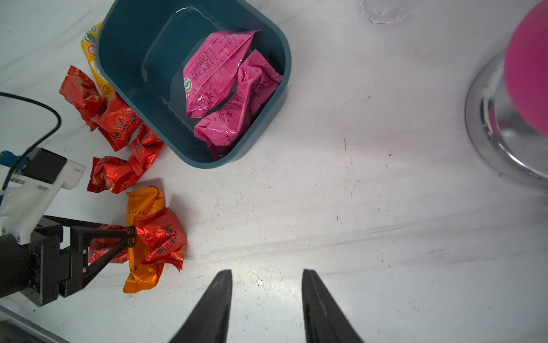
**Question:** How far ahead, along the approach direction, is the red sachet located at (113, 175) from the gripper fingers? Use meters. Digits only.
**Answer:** 0.17

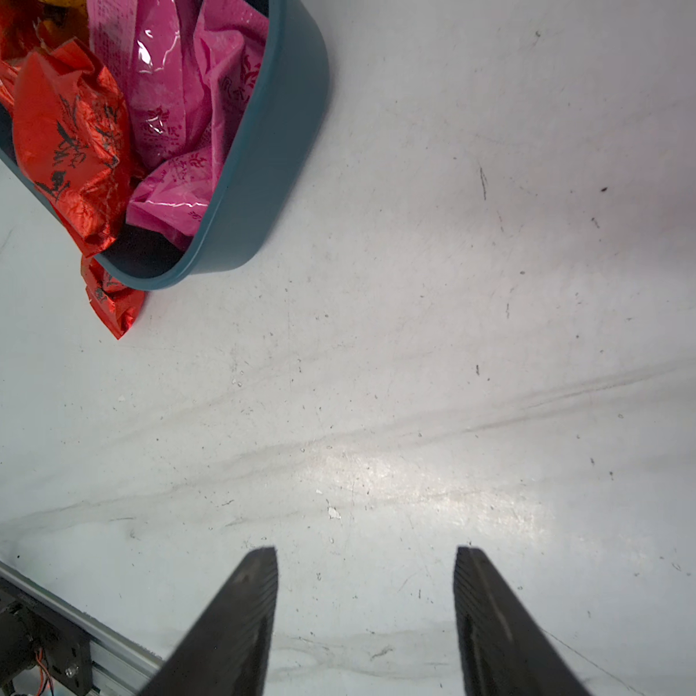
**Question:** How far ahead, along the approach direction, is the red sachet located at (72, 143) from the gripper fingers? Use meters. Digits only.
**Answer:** 0.14

